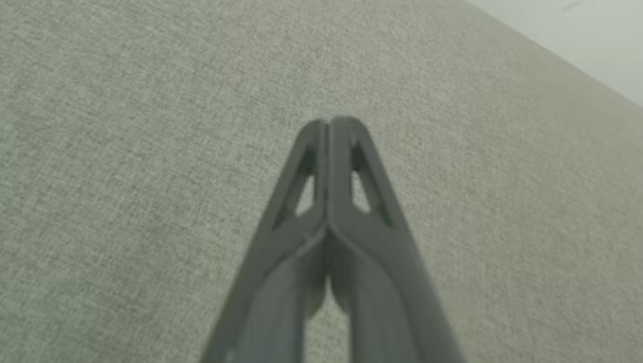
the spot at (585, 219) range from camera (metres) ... 0.309
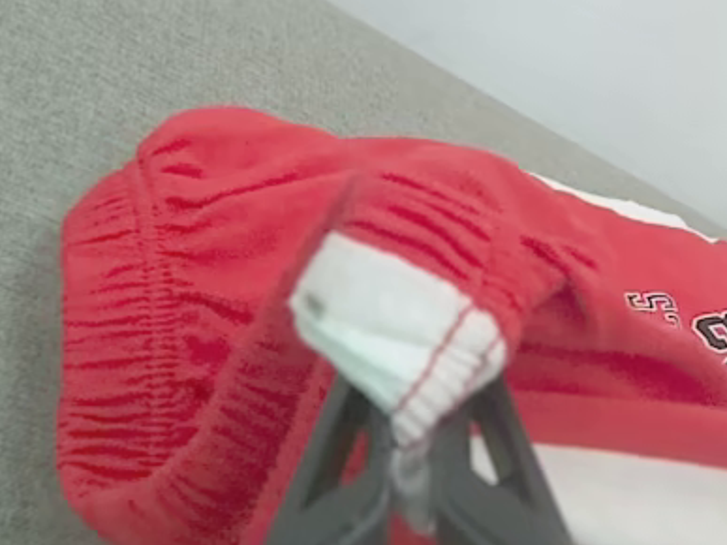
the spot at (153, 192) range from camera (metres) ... 0.199
